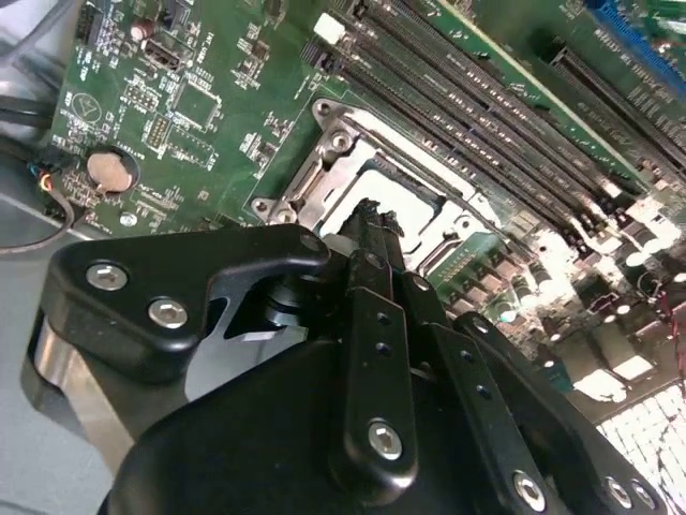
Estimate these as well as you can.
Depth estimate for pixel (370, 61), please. 161 millimeters
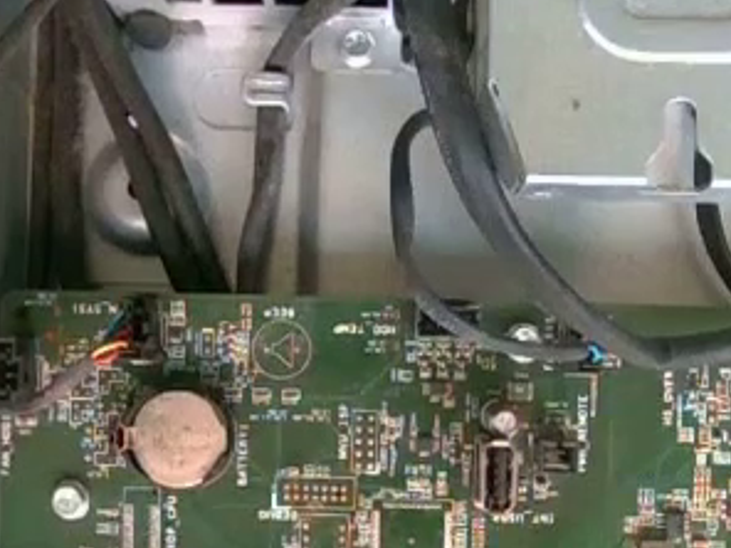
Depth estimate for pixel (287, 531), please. 202 millimeters
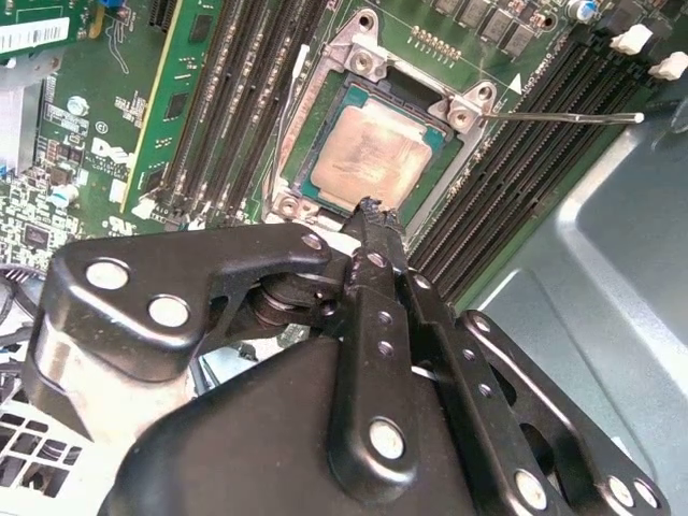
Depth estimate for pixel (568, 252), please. 188 millimeters
